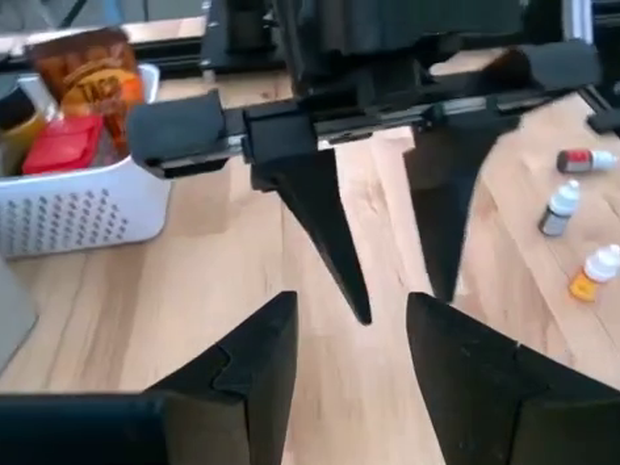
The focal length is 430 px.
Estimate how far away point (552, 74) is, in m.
0.166
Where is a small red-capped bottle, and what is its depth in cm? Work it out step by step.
Pixel: (577, 159)
Opposite edges: (557, 161), (616, 161)
Apparent size = 616 − 557 = 59 px
Actual size ≈ 5.2 cm
Distance from the camera = focal length × actual size ÷ apparent size = 430 × 5.2 ÷ 59 = 37.9 cm
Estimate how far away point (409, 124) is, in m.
0.184
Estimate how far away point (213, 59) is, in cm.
51.0
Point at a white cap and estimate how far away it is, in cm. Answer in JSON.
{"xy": [603, 264], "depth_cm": 27.6}
